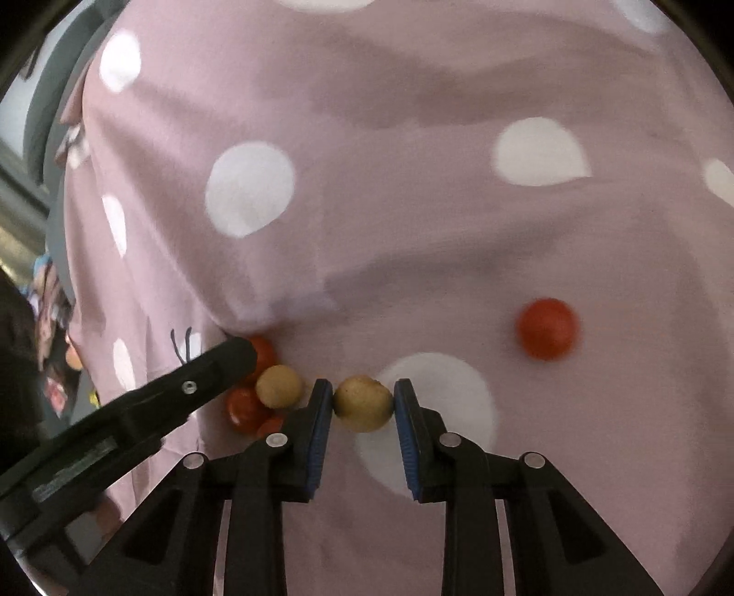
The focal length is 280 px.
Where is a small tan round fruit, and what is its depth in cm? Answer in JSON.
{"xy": [363, 404], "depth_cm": 10.8}
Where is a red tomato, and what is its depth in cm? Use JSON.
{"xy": [546, 325], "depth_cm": 9.9}
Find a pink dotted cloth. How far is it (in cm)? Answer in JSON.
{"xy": [360, 183], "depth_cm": 16.0}
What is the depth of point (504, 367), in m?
0.120
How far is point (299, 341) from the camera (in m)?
0.175
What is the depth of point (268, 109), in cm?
14.4
